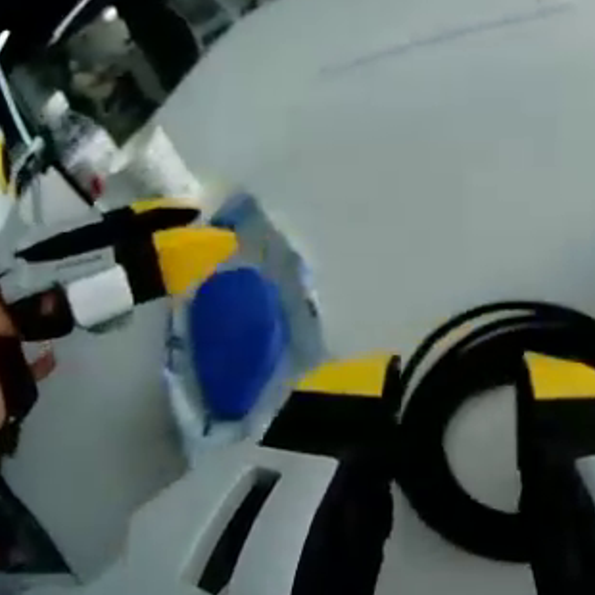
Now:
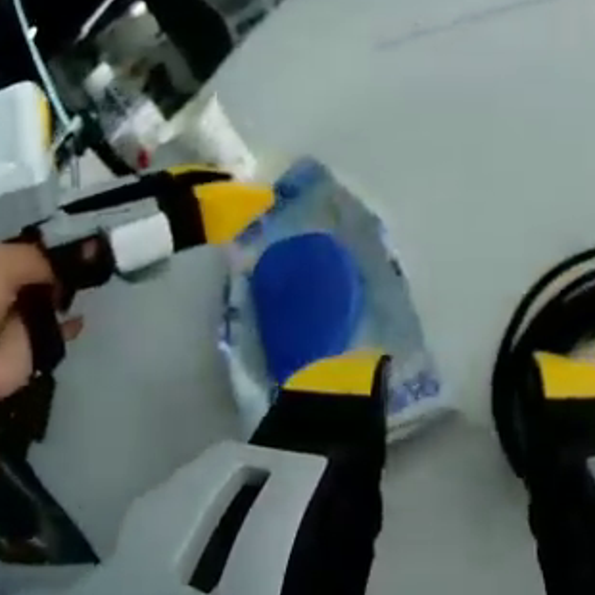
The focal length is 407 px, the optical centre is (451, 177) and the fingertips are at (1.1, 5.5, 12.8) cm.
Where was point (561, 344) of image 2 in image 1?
[452, 399]
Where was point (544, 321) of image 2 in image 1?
[437, 373]
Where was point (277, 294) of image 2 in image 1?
[211, 327]
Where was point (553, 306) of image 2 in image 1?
[447, 359]
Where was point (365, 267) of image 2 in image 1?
[286, 305]
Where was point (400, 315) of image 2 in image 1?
[315, 356]
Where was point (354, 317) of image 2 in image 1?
[274, 354]
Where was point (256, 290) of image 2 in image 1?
[194, 322]
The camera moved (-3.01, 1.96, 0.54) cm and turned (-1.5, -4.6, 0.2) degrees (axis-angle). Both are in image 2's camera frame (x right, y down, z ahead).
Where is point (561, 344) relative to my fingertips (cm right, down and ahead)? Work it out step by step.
Match in image 1: (452, 399)
Lens distortion: too large to triangulate
Depth ≈ 15.2 cm
Right of the camera ≈ 4.5 cm
Down from the camera ≈ 6.8 cm
Offset = (right, down, depth) − fingertips = (4.5, 6.8, 15.2) − (1.1, 5.5, 12.8) = (3.4, 1.3, 2.4) cm
If I closed now, would that point be between the fingertips? no
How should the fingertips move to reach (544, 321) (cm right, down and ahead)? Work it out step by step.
Match in image 1: (437, 373)
Lens distortion: too large to triangulate
Depth ≈ 16.1 cm
Right of the camera ≈ 3.9 cm
Down from the camera ≈ 6.1 cm
Offset = (right, down, depth) − fingertips = (3.9, 6.1, 16.1) − (1.1, 5.5, 12.8) = (2.8, 0.6, 3.3) cm
If I closed now, would that point be between the fingertips? no
